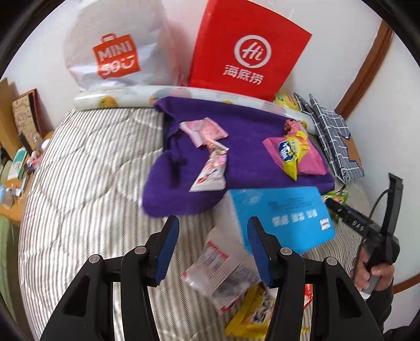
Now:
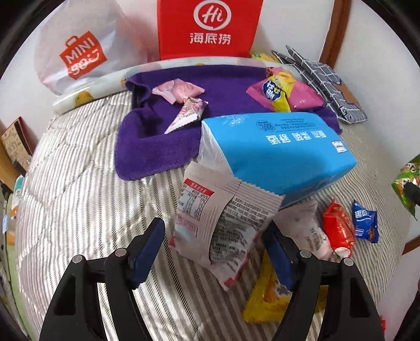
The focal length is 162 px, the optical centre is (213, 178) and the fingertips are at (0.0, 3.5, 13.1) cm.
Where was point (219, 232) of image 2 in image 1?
[225, 281]
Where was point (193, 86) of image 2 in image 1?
[218, 129]
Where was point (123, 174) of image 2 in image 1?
[149, 212]
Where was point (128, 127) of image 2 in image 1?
[158, 175]
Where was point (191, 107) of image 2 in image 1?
[215, 161]
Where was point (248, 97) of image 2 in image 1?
[263, 149]
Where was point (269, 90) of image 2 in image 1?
[284, 150]
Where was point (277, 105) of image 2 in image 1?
[287, 166]
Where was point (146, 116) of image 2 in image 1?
[174, 159]
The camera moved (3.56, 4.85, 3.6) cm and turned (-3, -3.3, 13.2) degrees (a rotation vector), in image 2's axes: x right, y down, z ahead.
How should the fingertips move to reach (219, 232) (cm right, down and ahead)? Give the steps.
Match in image 1: (225, 281)
Lens distortion: too large to triangulate
Depth ~ 9.3 cm
Right of the camera = (x - centre x) * depth / focal length = (219 - 213) * 9.3 / 162 = 0.3 cm
Down from the camera = (y - centre y) * depth / focal length = (232 - 178) * 9.3 / 162 = 3.1 cm
Offset = (right, down, depth) - fingertips = (0.3, 3.1, 9.3) - (0.0, 3.5, 13.1) = (0.3, -0.4, -3.8) cm
Between the fingers? maybe
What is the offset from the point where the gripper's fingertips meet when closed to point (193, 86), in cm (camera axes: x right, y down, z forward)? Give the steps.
Match in image 1: (218, 129)
Lens distortion: too large to triangulate
Depth ~ 22.9 cm
Right of the camera ~ -3.2 cm
Down from the camera ~ -14.9 cm
Offset = (right, down, depth) - fingertips = (-3.2, -14.9, 22.9) - (0.0, 3.5, 13.1) = (-3.2, -18.4, 9.8) cm
Between the fingers? no
